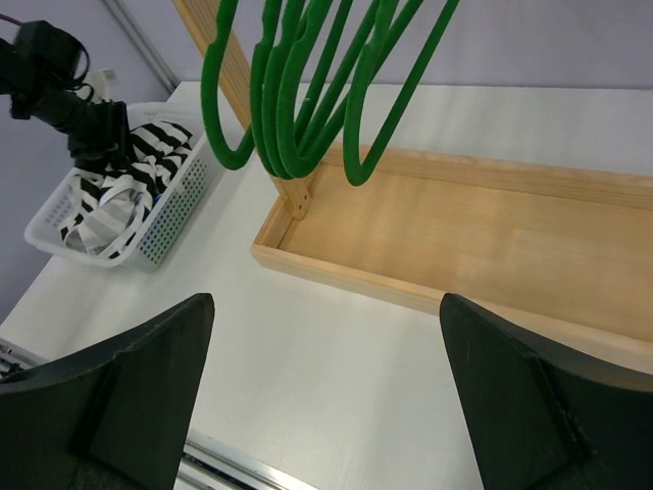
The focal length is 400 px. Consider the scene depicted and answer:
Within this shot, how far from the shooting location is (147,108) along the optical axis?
81.3cm

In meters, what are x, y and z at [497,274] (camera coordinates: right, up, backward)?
(0.224, -0.033, -0.535)

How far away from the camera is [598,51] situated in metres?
0.612

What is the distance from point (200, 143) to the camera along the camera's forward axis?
27.41 inches

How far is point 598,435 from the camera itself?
2.45 inches

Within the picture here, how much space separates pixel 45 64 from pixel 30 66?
0.025 m

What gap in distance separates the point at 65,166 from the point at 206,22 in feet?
2.043

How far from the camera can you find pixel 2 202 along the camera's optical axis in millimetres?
750

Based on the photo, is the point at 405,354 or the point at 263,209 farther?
the point at 263,209

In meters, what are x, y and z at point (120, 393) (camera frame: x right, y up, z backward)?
(-0.044, -0.030, -0.083)

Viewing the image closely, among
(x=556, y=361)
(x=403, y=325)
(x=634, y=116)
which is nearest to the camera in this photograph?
(x=556, y=361)

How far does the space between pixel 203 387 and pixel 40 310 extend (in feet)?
1.324

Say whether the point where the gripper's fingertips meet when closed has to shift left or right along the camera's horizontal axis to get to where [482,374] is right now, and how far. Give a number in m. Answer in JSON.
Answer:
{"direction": "right", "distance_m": 0.043}

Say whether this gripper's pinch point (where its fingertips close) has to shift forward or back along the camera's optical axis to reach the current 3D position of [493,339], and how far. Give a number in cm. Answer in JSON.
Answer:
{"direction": "back", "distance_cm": 4.7}

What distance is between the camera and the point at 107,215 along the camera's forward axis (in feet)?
2.042

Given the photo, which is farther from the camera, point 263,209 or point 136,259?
point 263,209

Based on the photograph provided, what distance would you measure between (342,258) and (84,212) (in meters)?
0.443

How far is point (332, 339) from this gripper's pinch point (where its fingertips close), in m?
0.419

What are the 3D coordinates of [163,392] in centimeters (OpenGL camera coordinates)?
(-4.4, -3.8, -10.4)

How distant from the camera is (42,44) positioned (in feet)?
1.705

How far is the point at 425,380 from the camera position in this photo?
0.496 metres

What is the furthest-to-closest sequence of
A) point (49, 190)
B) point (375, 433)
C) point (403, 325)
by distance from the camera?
point (49, 190) > point (403, 325) > point (375, 433)

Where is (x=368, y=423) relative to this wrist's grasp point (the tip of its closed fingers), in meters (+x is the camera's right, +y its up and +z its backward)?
(0.049, -0.193, -0.338)

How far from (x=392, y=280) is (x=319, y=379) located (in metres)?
0.163

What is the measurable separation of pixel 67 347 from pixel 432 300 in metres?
0.610

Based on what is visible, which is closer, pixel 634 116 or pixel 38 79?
pixel 38 79

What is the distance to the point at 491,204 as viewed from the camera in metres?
0.590
